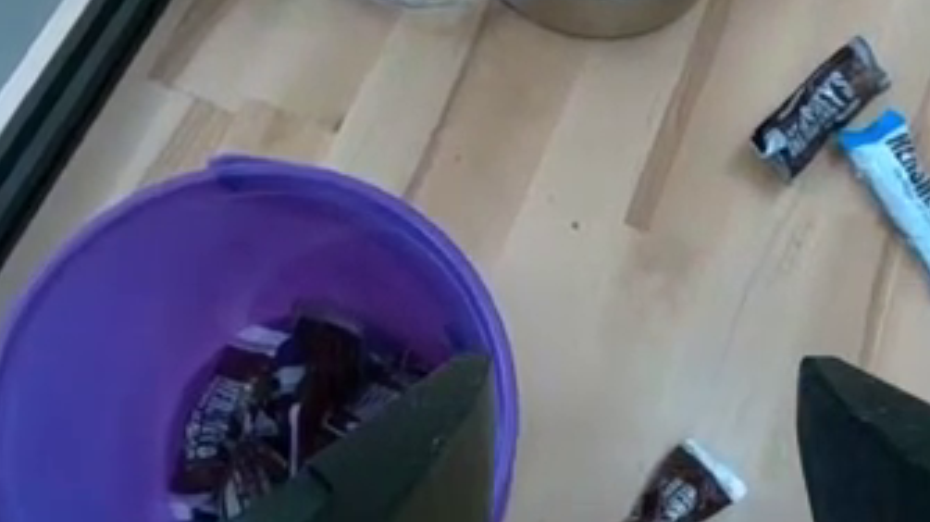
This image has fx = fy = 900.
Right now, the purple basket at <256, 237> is 22.5 centimetres from the gripper tips.
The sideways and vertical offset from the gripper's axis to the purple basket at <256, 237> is 11.6 centimetres left and 4.8 centimetres down.
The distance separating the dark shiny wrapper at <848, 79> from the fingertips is 34.6 centimetres.
